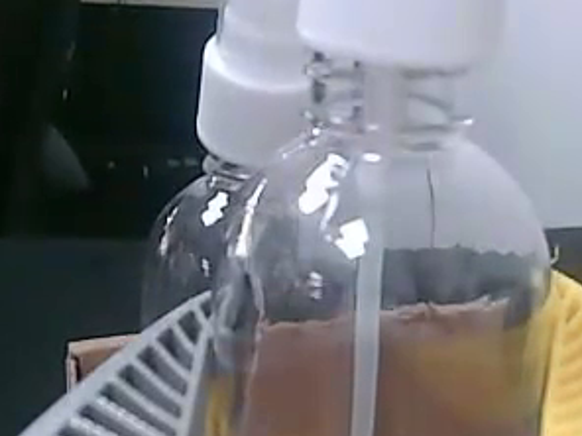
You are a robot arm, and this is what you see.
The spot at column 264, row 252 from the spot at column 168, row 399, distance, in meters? Measured in 3D, the distance from the spot at column 264, row 252 to the spot at column 168, row 399 is 0.020 m.
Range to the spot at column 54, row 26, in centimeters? The spot at column 54, row 26 is at a depth of 60.7 cm.
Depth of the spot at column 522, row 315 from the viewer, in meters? The distance from the camera to the spot at column 522, row 315 is 0.103 m.
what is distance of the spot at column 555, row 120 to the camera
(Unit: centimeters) The spot at column 555, row 120 lies at roughly 112.2 cm from the camera.
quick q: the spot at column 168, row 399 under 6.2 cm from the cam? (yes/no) no
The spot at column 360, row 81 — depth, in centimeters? The camera sees the spot at column 360, row 81 at a depth of 9.9 cm.
